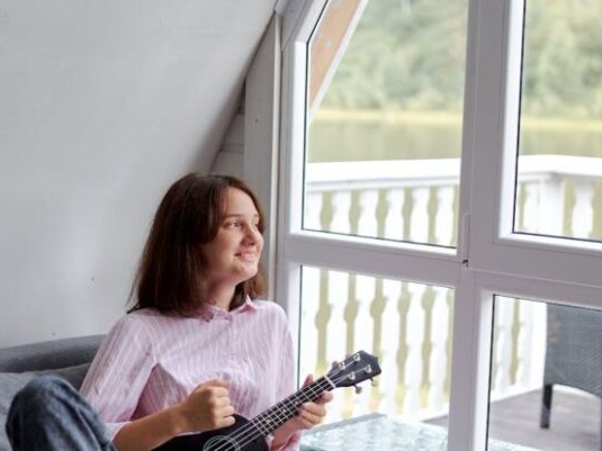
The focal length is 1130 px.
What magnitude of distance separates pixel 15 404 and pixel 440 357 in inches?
61.7

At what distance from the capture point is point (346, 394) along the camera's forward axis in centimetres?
304

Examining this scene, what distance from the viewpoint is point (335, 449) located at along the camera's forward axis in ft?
9.03

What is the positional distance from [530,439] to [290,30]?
3.74ft

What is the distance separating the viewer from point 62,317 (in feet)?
8.89

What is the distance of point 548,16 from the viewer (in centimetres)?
239

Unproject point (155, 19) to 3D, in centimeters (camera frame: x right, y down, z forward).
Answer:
(-33, -46, 253)

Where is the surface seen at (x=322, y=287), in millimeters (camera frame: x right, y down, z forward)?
(57, 164, 2997)

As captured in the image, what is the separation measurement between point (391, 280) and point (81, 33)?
3.21ft

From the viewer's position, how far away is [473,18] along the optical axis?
8.01 feet

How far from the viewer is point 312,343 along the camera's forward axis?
307 cm

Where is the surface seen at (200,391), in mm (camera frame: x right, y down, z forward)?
(-176, 292, 1979)

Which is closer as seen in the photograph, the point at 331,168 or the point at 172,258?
the point at 172,258

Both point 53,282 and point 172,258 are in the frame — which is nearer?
point 172,258

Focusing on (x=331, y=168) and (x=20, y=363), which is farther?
(x=331, y=168)

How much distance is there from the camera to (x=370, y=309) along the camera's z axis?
9.86ft

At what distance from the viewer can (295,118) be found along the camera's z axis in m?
2.87

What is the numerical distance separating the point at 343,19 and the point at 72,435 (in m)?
1.47

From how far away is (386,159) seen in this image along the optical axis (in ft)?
9.39

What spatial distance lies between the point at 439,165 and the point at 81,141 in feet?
2.78

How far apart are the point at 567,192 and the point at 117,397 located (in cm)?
105
